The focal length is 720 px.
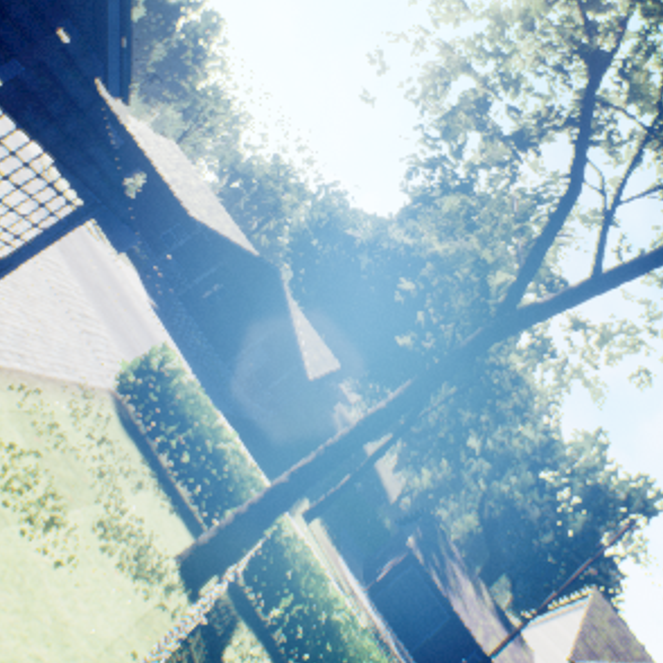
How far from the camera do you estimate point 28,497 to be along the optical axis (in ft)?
37.7

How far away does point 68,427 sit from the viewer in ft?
49.9

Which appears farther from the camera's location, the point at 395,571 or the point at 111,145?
the point at 395,571

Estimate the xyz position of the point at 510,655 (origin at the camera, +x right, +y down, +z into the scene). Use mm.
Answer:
(10513, 17939, 45897)

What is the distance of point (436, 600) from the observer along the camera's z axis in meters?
45.0

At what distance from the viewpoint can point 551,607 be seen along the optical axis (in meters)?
52.8

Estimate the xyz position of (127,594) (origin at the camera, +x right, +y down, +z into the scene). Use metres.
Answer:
(-3.26, 4.03, 12.89)

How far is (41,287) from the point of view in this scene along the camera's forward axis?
20.2 meters

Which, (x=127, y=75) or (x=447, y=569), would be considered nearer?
(x=127, y=75)

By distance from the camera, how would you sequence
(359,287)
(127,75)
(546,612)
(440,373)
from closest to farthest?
1. (127,75)
2. (440,373)
3. (546,612)
4. (359,287)

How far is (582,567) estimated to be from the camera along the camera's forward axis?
32424 mm

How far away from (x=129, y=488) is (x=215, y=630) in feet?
10.8

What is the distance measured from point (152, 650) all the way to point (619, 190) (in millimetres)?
11653

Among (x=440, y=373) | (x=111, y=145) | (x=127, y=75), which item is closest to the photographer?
(x=127, y=75)

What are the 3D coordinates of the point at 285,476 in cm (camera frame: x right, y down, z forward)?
(-94, 289, 1641)

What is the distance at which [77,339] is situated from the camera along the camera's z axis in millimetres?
20261

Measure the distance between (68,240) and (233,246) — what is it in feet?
49.1

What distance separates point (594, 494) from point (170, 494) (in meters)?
72.5

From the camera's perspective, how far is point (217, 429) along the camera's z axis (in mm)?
19967

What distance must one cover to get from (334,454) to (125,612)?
539 centimetres

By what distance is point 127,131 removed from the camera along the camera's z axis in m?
49.3

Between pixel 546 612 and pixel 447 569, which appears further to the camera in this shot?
pixel 546 612

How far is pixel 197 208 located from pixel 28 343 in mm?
33908
